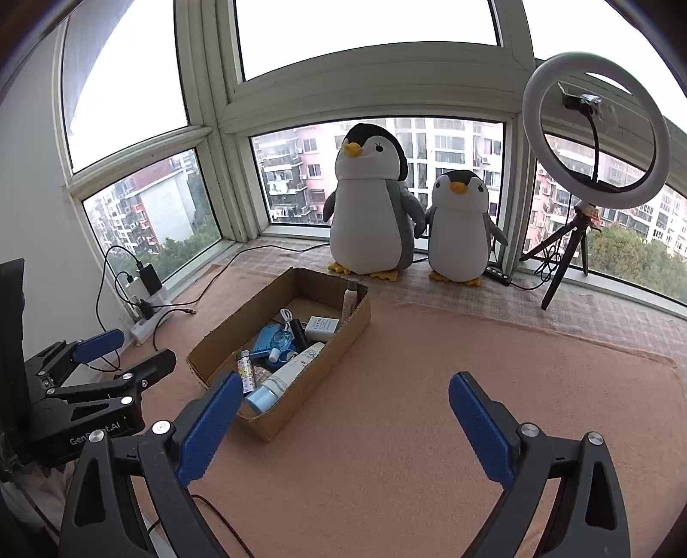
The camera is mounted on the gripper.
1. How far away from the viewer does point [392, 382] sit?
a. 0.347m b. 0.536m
a.
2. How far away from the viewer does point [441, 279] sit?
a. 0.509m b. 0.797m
a.
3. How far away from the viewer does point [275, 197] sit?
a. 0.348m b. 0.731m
b.
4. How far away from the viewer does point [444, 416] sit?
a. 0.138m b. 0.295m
b.
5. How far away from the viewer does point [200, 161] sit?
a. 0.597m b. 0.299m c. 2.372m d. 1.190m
a.
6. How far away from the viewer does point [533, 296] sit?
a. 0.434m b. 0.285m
a.
